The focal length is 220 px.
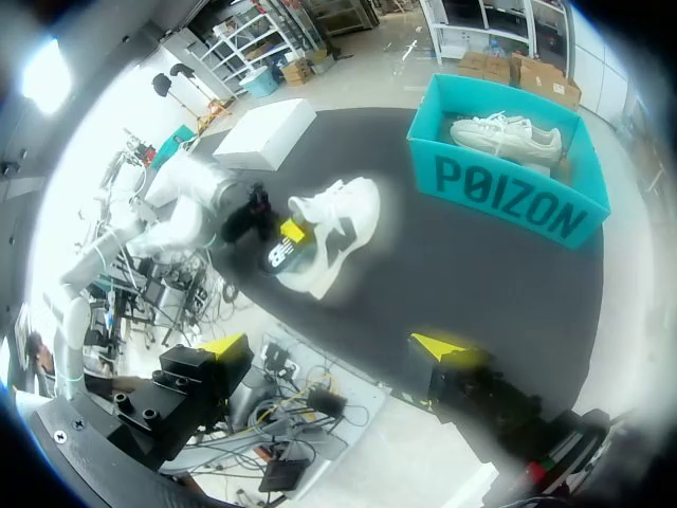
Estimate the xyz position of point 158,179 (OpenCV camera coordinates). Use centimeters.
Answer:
(-118.9, -53.1, 112.2)

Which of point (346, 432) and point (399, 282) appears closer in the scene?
point (399, 282)

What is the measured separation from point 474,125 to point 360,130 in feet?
1.139

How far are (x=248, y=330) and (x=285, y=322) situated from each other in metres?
1.164

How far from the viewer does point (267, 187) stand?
68.5cm

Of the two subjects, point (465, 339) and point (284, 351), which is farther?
point (284, 351)

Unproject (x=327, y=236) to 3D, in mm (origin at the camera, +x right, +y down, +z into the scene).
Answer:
(-7, -35, 384)

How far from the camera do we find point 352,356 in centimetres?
40.1

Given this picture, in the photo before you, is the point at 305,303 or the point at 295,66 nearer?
the point at 305,303

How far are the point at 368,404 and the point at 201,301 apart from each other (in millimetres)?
1647

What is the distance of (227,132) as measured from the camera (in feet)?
3.623

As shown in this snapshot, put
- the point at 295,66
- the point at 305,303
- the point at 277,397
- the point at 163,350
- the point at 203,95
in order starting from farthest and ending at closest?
1. the point at 203,95
2. the point at 295,66
3. the point at 163,350
4. the point at 277,397
5. the point at 305,303

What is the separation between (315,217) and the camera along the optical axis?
0.367 metres

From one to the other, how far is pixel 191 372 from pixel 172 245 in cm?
45.7

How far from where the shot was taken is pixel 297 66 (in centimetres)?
234.0

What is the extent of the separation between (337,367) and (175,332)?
1918 mm

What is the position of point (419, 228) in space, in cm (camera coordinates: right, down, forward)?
(17.9, -5.9, 42.9)

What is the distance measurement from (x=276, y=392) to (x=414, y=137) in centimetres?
132.4

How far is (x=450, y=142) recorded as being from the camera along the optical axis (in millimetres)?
444

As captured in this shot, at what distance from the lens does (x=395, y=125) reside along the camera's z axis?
21.78 inches

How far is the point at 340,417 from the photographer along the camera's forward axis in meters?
0.911

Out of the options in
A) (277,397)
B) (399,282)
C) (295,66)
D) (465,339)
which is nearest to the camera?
(465,339)

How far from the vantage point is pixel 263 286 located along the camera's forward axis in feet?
1.801
